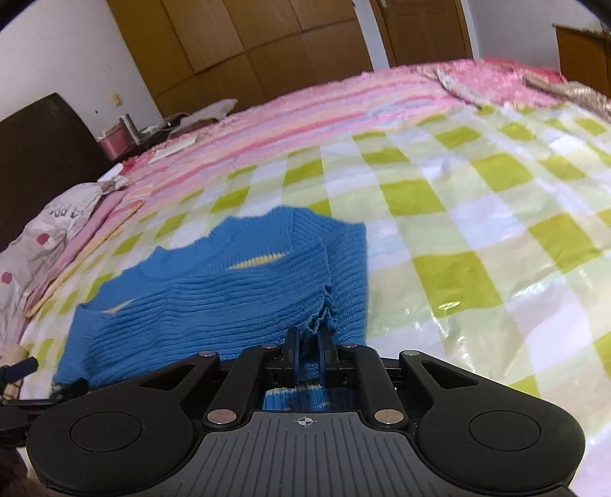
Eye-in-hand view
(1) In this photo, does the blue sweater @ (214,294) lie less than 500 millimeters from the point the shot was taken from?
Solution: yep
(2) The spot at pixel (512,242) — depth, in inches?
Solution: 7.3 inches
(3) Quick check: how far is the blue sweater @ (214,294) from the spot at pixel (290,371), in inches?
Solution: 5.8 inches
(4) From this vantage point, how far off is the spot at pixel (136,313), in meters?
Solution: 0.212 meters
